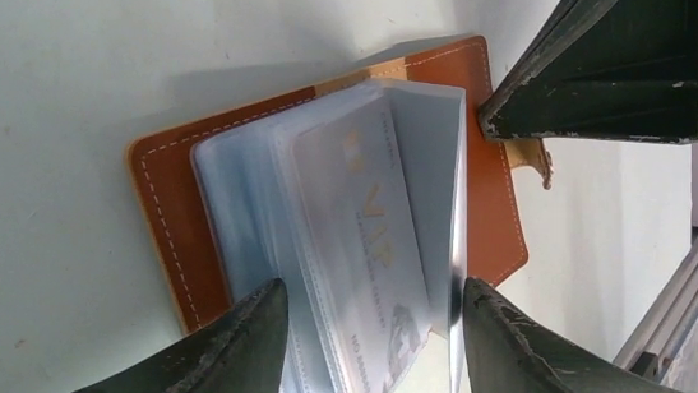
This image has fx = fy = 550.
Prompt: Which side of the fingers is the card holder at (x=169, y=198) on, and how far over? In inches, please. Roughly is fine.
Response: 2 inches left

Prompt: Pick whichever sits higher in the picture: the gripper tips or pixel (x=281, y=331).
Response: The gripper tips

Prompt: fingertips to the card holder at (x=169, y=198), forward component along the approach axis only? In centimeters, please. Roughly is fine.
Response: Roughly 1 centimeter

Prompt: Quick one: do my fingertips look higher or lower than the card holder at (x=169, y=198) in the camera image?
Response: Lower

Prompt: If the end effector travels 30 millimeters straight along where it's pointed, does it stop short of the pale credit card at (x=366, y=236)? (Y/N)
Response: N

